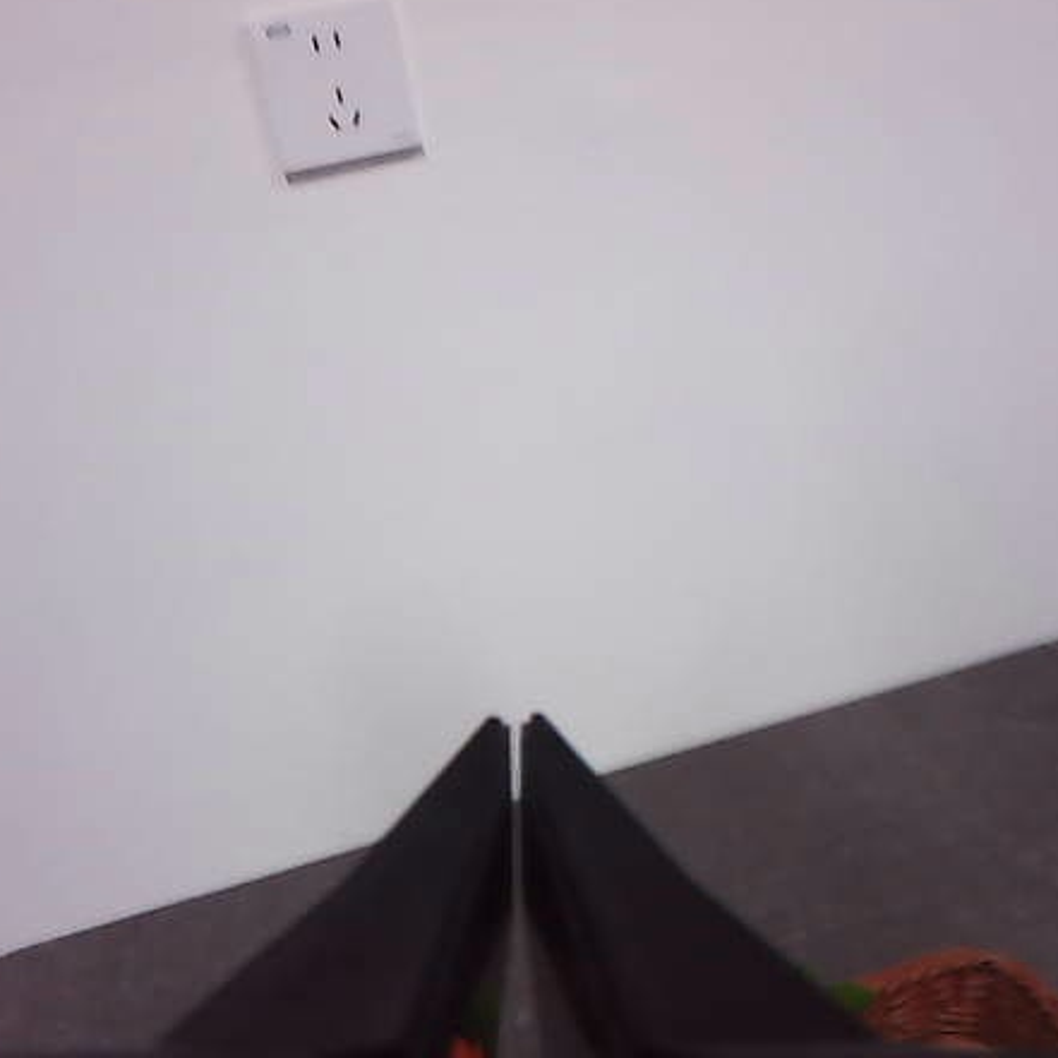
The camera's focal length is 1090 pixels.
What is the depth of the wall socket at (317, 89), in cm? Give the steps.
Actual size ~ 8.8 cm
Edge pixels: (265, 101), (406, 71)
Size in pixels = sqrt((406 - 265)**2 + (101 - 71)**2) = 144 px
Depth = focal length * actual size / size in pixels = 1090 * 8.8 / 144 = 66.6 cm
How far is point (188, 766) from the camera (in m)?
0.749
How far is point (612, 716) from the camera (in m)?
0.817
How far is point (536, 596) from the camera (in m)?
0.776
